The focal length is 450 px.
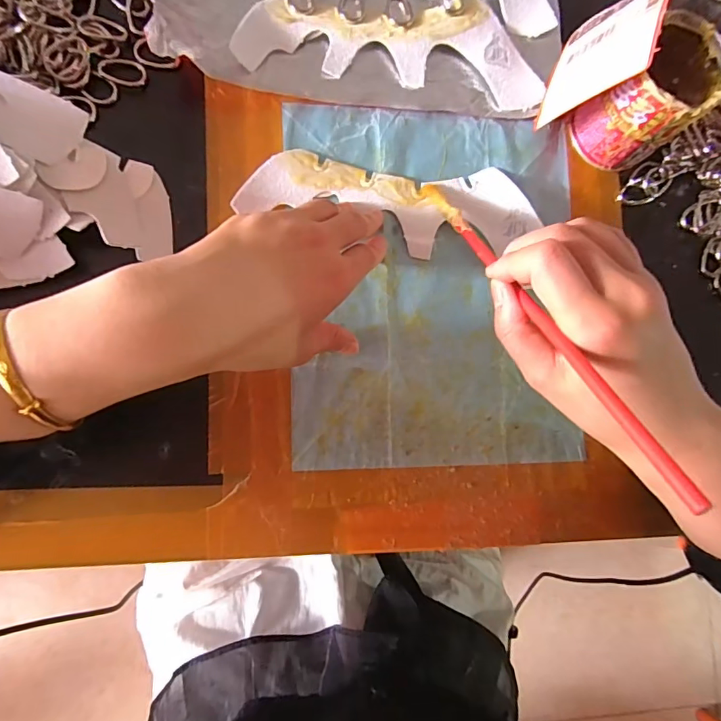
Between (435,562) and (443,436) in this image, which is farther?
(435,562)

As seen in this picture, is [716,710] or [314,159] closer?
[314,159]

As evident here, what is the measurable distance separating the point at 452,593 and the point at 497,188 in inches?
14.94

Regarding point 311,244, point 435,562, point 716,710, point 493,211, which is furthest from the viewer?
point 716,710

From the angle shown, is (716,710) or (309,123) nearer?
(309,123)

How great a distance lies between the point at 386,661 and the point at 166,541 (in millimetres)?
174

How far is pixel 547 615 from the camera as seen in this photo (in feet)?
3.435

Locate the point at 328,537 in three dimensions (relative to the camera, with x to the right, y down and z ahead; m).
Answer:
(-0.020, 0.113, 0.283)

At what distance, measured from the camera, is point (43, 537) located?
26.5cm

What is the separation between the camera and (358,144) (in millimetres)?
322

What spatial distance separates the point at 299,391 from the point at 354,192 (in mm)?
140

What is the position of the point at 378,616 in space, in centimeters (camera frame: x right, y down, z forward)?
(1.6, 21.7, 37.5)

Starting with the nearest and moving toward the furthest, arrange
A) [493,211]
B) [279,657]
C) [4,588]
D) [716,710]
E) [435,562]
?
[493,211]
[279,657]
[435,562]
[4,588]
[716,710]

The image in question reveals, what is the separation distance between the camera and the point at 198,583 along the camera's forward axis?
1.427 feet

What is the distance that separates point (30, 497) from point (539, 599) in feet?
3.653

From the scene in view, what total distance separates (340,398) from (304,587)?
0.224m

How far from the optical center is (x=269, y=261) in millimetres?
216

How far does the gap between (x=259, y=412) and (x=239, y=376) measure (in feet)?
0.087

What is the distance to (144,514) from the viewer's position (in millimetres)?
274

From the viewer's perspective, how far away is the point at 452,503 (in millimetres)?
295

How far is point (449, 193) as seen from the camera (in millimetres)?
323

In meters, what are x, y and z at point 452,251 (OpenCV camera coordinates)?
(0.064, -0.075, 0.315)

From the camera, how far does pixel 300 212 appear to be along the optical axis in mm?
244
